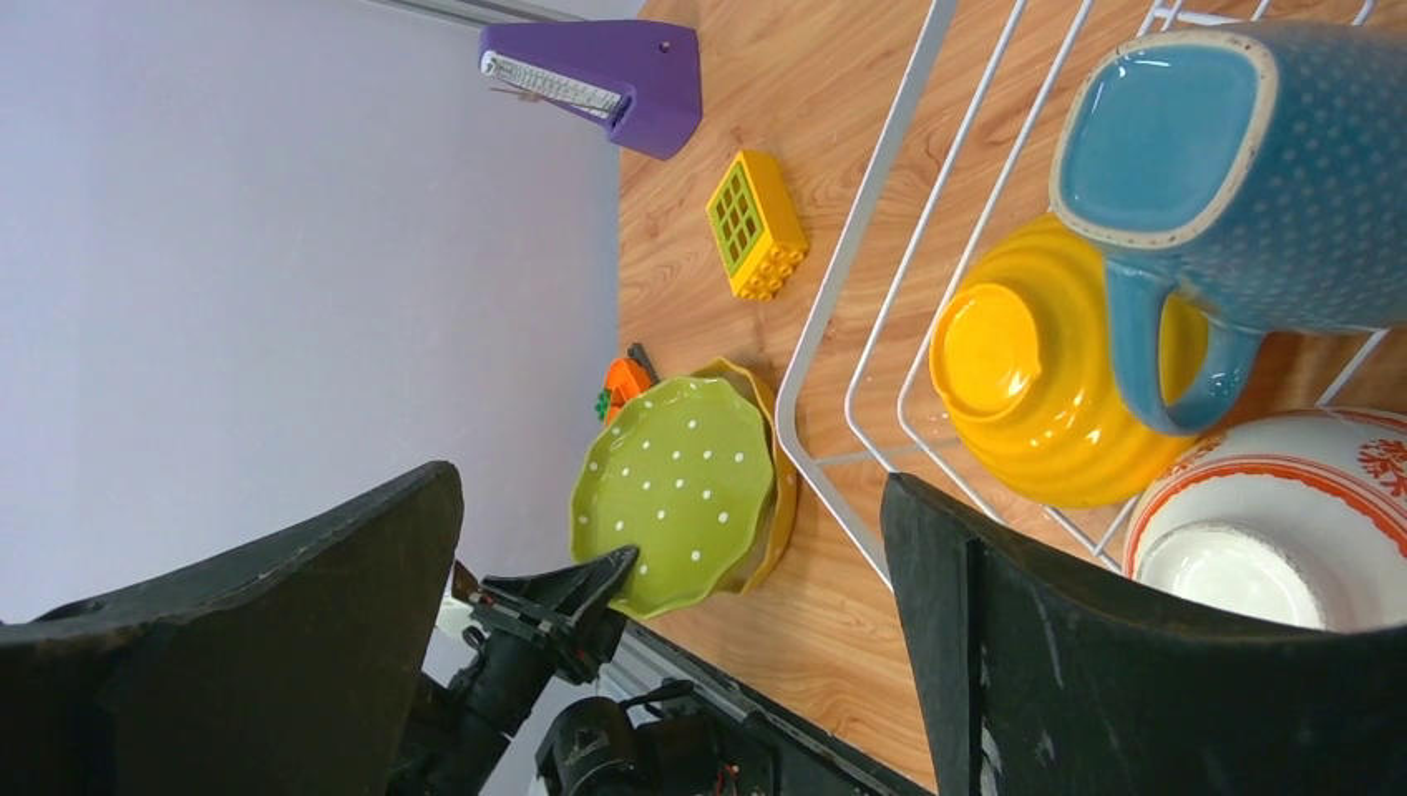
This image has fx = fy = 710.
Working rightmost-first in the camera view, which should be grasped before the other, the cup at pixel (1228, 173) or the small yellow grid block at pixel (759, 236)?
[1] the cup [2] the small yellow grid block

[1] the cup

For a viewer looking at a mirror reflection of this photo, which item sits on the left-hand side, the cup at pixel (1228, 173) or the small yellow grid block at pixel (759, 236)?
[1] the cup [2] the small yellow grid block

[1] the cup

